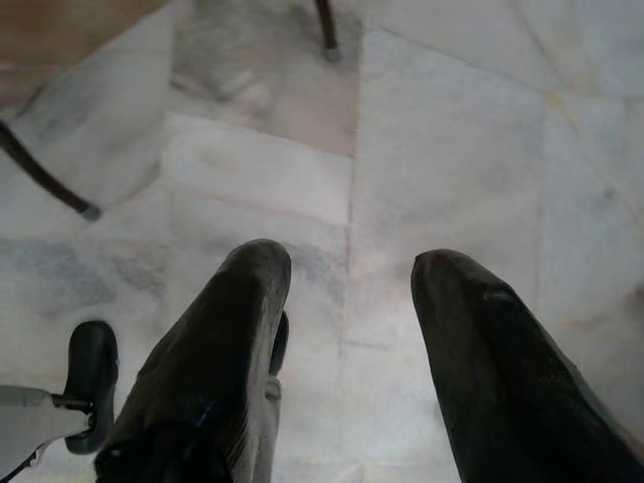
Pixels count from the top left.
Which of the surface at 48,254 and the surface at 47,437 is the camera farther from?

The surface at 48,254.

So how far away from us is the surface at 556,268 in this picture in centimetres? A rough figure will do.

70 cm.

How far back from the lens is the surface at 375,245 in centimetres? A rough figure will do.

68 cm.

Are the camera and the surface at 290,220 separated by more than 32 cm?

Yes.

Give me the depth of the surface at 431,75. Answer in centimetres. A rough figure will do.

69 cm.

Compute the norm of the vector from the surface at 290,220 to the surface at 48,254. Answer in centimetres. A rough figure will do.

39 cm.

